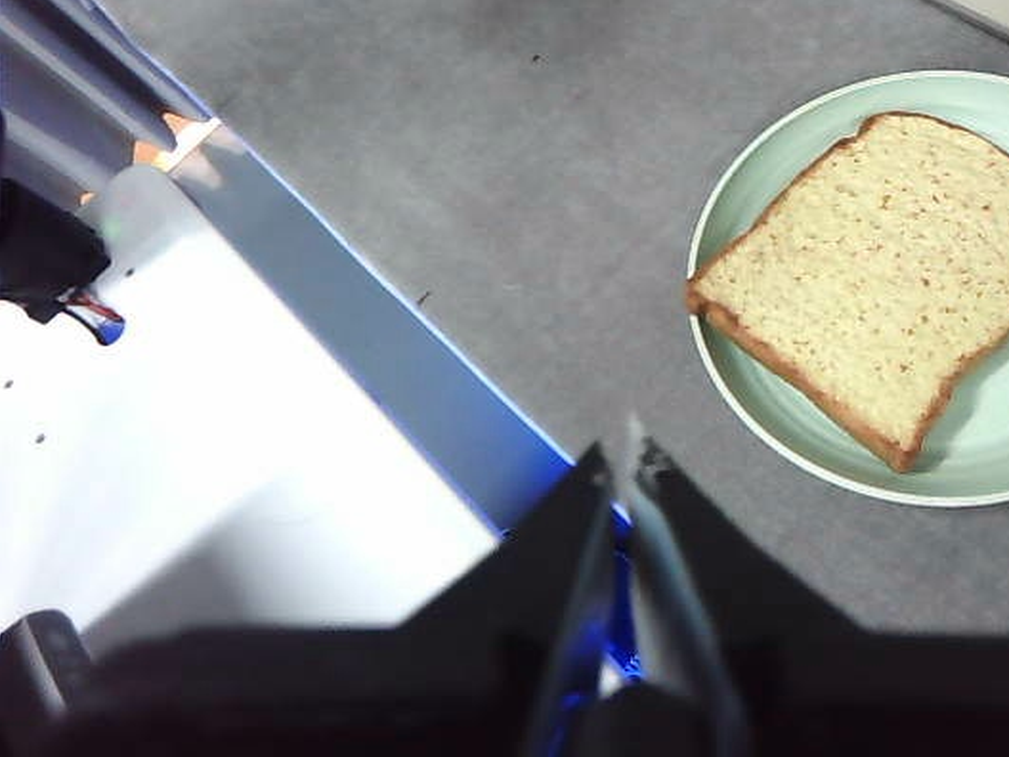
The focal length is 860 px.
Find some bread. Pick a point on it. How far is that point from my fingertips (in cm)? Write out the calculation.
Where the fingertips would meet: at (624, 461), depth ≈ 13.4 cm
Bread: at (908, 249), depth ≈ 36.2 cm
Forward = object depth - fingertip depth = 36.2 - 13.4 = 22.8 cm
Right of the fingertips ≈ 11.9 cm
Down from the fingertips ≈ -4.5 cm
Distance = sqrt(forward^2 + right^2 + down^2) = sqrt(22.8^2 + 11.9^2 + (-4.5)^2) = 26.1 cm
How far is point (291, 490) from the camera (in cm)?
41.9
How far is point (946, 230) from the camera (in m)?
0.364
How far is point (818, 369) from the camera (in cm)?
34.8
